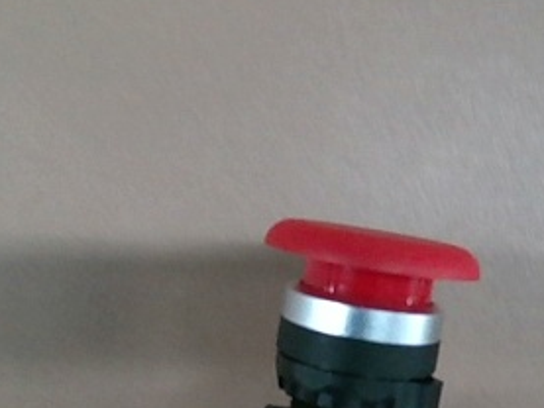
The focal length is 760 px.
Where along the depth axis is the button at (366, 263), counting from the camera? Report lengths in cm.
That's 12.4 cm.
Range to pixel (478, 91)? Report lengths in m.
I'd estimate 0.190 m.
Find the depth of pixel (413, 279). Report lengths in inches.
5.0 in from the camera.
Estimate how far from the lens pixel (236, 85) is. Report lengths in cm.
Roughly 19.7 cm.
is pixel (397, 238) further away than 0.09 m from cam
Yes
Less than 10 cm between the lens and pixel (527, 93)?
No
